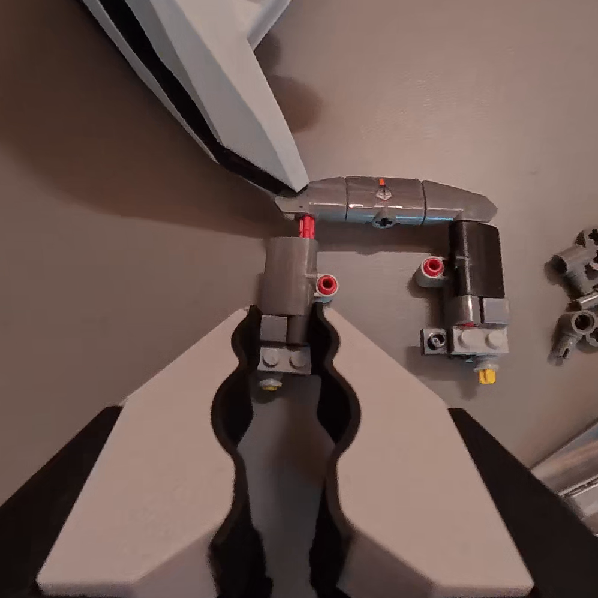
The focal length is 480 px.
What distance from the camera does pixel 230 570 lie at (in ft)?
0.22

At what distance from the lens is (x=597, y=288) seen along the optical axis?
0.16 m

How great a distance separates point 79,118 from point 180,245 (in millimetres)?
57

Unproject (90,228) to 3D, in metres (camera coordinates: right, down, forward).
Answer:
(-0.070, -0.022, 0.164)

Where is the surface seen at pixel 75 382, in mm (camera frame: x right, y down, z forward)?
(-73, 28, 152)

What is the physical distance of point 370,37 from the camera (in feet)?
0.60

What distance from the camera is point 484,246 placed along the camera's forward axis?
0.15 meters

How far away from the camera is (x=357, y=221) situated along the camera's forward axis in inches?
6.11

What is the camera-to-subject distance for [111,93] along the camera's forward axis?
0.17 m

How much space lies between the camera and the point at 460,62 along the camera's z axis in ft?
0.59

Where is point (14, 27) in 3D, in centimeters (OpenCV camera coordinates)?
(-10.0, -9.2, 17.9)

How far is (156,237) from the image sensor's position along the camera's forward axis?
16.4 cm

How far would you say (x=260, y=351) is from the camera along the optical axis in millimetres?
141
